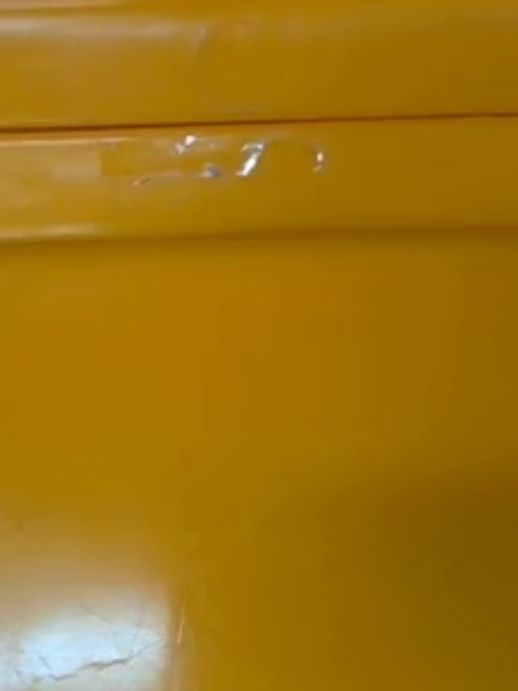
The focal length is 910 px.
Okay, the point at (406,183) versus the point at (54,305): which one's closer to the camera?
Answer:
point at (406,183)
How far does the camera sit from the point at (100,551)? In mm, please. Leave out the unit.
Answer:
223
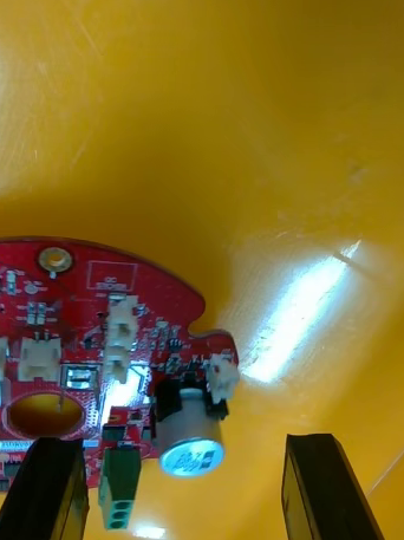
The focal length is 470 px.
Okay, the point at (124,475) versus the point at (12,246): which one's closer to the camera?
Answer:
point at (12,246)
How far does the camera sit from the point at (144,394)? In mm, please. Leave out the unit.
Answer:
120
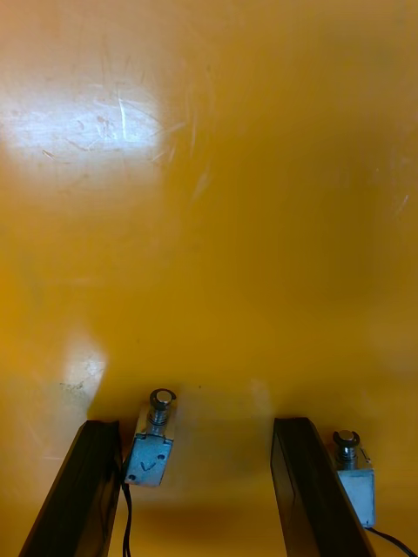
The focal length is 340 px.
How far does the camera sit from the point at (282,247)? In mm, please. Leave out the unit.
Answer:
80
